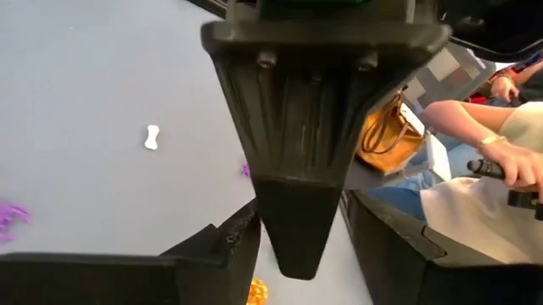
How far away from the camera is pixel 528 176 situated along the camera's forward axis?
0.40m

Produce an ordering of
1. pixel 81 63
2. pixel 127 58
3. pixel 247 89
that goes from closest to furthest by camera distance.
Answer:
pixel 247 89 < pixel 81 63 < pixel 127 58

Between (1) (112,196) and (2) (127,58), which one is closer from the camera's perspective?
(1) (112,196)

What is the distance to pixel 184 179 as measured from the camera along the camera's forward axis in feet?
0.83

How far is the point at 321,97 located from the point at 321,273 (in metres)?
0.27

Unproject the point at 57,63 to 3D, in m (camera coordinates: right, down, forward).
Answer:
(-0.191, -0.081, 0.239)

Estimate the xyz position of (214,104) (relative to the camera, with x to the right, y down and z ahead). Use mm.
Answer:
(-72, -61, 332)

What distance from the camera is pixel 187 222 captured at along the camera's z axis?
0.23 metres

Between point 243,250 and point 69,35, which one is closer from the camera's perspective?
point 243,250

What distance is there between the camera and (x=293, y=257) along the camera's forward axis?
88mm

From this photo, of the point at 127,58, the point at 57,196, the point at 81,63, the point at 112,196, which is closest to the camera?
the point at 57,196

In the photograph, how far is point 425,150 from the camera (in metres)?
0.81

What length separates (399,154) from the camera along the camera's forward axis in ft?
2.81

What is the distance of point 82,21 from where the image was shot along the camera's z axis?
280mm

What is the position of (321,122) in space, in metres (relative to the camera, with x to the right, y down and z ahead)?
(0.011, -0.008, 0.066)

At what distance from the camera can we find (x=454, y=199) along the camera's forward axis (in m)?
0.52

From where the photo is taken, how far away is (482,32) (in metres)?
0.11

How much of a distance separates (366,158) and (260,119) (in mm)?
867

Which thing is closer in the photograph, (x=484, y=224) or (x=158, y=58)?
(x=158, y=58)

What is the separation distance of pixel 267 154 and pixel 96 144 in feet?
0.68

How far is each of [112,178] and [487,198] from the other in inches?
22.47

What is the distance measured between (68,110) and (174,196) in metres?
0.11

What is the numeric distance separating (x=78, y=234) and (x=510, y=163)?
1.768 feet
